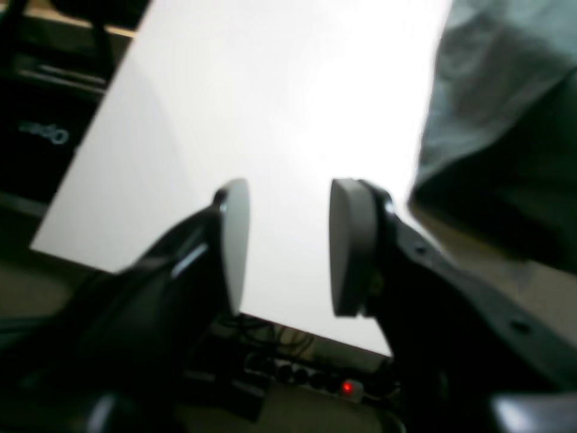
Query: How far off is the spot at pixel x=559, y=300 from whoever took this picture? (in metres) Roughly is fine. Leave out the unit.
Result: 0.23
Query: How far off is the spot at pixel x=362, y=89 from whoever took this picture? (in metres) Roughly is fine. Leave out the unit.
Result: 0.30
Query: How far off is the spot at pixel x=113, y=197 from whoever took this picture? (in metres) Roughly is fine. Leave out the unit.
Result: 0.29
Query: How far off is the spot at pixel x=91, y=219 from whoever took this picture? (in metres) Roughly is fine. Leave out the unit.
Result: 0.29
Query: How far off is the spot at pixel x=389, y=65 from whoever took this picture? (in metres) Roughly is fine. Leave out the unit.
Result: 0.31
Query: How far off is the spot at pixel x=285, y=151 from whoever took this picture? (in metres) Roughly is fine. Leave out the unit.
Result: 0.29
